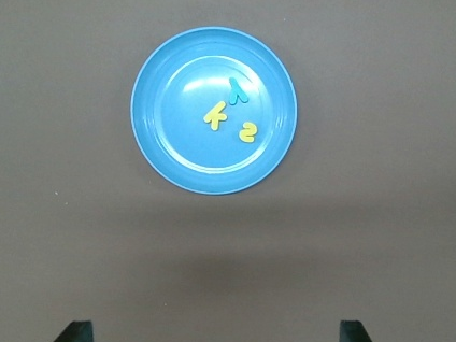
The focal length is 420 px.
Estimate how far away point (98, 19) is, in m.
0.506
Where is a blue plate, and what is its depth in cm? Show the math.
Location: (213, 98)
Endpoints: (214, 27), (214, 194)
Size in pixels = 194 - 27 = 167 px
Real size ≈ 19.9 cm
Distance = focal length · real size / size in pixels = 420 · 19.9 / 167 = 50.0 cm
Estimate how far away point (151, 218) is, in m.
0.538
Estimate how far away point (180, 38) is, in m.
0.488
